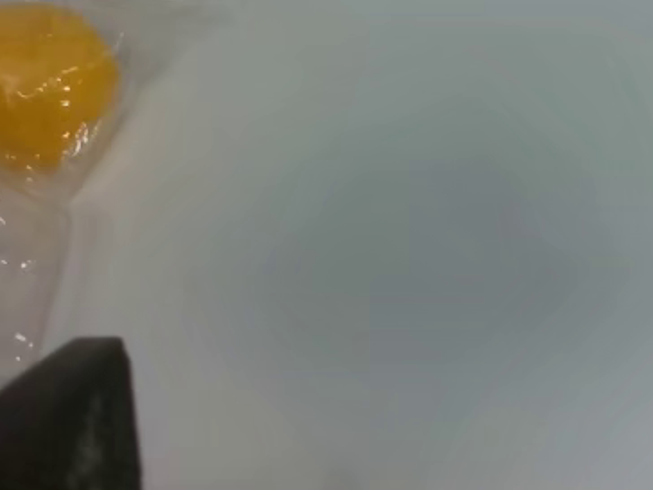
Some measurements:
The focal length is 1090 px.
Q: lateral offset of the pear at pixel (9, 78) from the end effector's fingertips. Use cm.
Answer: Left: 19.8cm.
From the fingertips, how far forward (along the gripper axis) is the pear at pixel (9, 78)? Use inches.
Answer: 14.0in.
